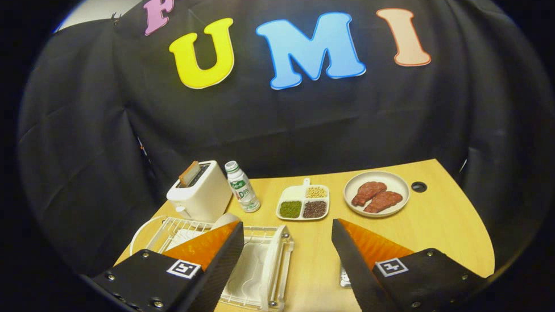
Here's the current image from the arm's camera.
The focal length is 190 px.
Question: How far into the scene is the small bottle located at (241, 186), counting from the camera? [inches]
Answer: around 20.5 in

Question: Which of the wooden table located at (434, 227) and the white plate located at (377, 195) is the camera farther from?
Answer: the white plate

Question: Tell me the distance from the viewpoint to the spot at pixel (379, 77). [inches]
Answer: around 21.0 in

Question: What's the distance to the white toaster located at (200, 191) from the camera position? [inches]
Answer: around 19.2 in

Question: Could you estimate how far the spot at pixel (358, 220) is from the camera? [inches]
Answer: around 17.3 in

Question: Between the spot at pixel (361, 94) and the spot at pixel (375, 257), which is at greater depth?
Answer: the spot at pixel (361, 94)

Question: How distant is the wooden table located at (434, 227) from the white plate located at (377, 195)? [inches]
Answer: around 8.3 in

